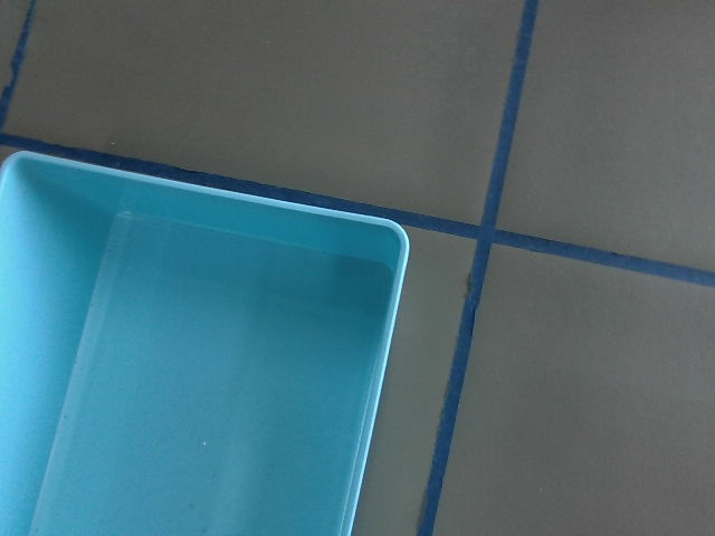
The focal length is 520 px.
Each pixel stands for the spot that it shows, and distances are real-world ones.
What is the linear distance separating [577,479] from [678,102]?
0.281 meters

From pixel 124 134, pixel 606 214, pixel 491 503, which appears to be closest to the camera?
pixel 491 503

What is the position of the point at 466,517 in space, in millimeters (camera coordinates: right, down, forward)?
(73, 170, 349)

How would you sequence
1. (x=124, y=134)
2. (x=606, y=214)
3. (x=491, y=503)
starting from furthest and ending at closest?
(x=124, y=134), (x=606, y=214), (x=491, y=503)

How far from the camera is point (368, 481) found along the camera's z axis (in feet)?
1.177

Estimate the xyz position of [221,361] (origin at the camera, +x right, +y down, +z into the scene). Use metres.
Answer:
(-0.101, 0.070, 0.382)

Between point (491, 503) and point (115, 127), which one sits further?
point (115, 127)

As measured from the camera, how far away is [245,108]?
0.415m

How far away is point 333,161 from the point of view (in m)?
0.400

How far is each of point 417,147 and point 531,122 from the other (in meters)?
0.087

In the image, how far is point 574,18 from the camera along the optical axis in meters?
0.398

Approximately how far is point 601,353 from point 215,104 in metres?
0.348

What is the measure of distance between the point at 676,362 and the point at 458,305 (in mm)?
150

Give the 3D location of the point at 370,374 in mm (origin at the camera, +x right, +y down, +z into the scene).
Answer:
(8, 77, 368)

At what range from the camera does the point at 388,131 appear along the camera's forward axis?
15.71 inches

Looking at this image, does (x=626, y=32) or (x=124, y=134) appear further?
(x=124, y=134)

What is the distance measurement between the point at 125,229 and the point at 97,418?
144mm

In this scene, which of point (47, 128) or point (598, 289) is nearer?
point (598, 289)

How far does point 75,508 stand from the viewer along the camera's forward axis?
37.6 centimetres

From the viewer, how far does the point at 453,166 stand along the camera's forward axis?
15.31 inches

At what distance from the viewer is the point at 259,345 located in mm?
381

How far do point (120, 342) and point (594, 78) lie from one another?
0.411 metres

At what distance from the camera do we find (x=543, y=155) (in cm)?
38.3
